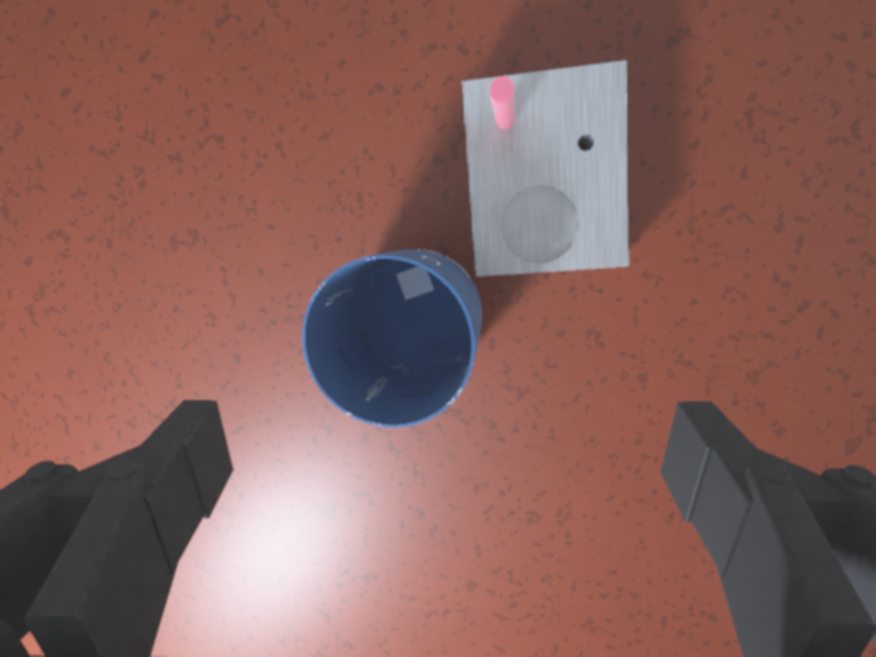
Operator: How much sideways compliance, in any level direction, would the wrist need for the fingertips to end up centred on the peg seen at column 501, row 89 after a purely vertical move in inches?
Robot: 4.0
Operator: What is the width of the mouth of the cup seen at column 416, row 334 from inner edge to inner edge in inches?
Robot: 3.3
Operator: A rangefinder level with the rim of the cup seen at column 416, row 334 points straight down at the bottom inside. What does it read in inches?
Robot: 3.2
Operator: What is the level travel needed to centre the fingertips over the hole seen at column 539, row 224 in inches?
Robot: 2.1
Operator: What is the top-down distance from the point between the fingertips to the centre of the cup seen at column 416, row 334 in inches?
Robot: 1.9
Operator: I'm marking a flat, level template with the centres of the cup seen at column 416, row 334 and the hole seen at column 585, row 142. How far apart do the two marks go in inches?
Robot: 5.5
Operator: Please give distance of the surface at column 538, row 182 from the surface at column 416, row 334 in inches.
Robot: 4.8
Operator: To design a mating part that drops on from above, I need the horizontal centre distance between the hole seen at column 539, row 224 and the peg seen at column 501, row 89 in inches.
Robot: 2.3
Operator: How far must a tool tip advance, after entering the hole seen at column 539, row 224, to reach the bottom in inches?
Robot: 0.2
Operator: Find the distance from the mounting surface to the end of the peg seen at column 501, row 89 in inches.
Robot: 2.7
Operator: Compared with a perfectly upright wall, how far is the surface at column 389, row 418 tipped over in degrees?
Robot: 1
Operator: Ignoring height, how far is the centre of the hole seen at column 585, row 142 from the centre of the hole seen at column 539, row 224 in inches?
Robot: 1.9
